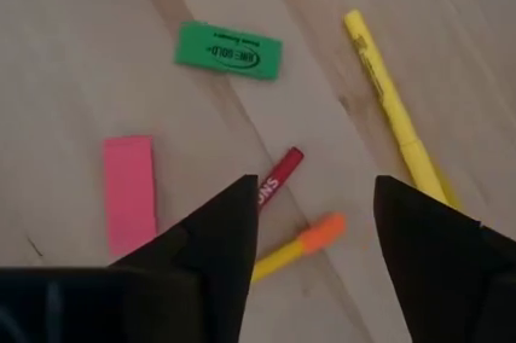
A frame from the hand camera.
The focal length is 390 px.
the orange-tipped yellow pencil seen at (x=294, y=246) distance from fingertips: 7.9 cm.
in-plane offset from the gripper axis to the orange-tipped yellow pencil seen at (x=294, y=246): Left 0.7 cm, down 5.7 cm.
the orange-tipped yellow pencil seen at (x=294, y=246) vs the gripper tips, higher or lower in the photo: Lower.
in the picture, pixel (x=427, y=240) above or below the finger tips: Below.
